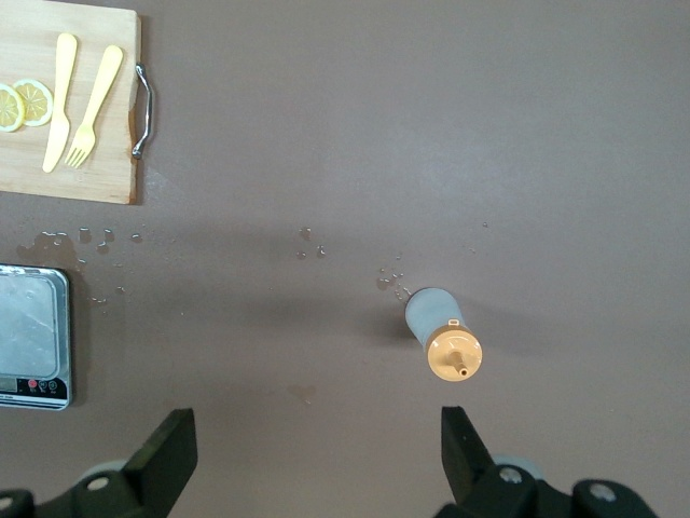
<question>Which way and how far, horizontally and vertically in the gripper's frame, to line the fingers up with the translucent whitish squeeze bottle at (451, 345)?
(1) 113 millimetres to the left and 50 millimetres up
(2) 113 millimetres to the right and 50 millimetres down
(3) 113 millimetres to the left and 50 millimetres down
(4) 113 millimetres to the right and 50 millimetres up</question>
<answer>2</answer>
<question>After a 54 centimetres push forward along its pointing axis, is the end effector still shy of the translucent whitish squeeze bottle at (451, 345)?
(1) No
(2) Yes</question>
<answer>1</answer>
